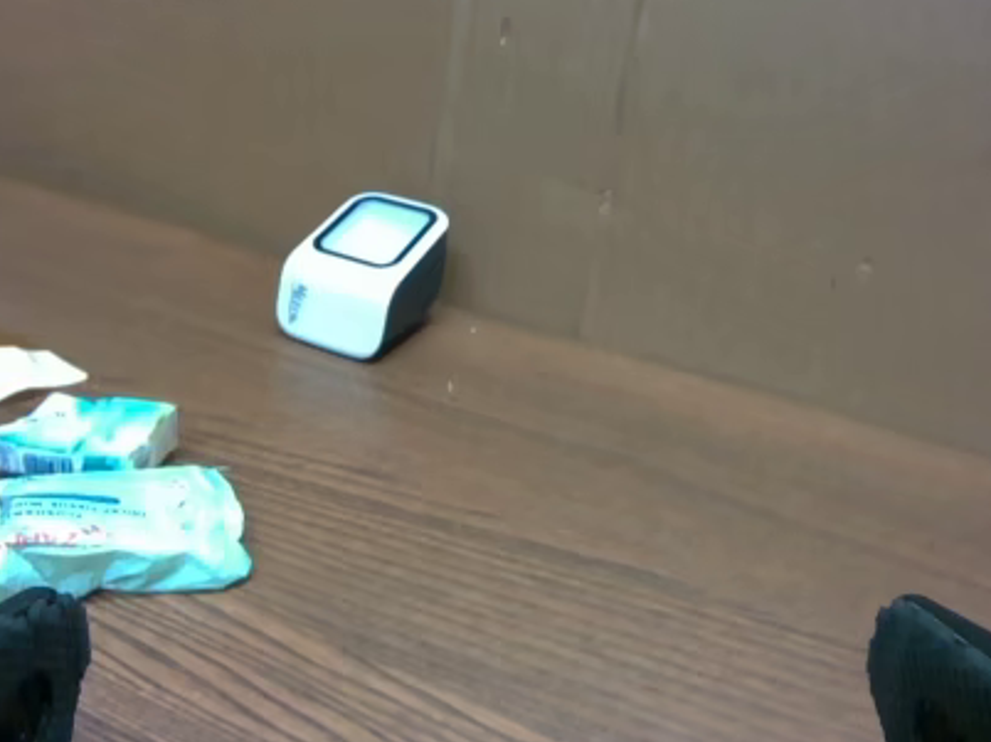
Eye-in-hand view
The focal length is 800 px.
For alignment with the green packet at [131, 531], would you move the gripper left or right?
Left.
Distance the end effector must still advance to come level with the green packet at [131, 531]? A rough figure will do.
20cm.
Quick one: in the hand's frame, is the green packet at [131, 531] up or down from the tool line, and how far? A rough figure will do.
Down 15cm.
